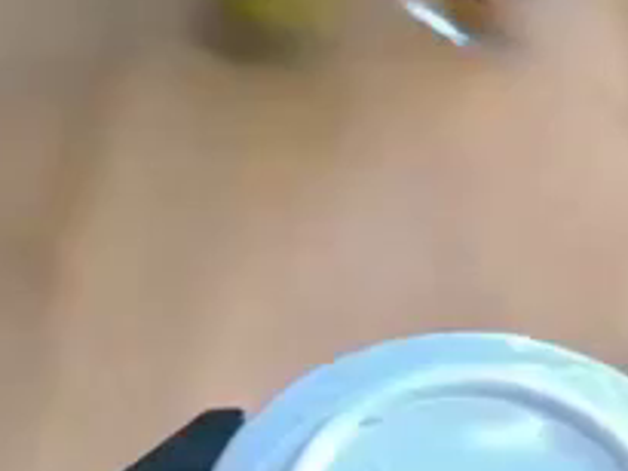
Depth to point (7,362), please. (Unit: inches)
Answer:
10
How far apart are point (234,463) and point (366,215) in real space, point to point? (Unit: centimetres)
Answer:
22
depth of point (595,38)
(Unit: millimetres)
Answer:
356
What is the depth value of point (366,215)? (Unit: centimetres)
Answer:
30
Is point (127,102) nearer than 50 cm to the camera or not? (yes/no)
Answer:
Yes.
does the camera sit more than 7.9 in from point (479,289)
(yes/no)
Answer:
Yes.
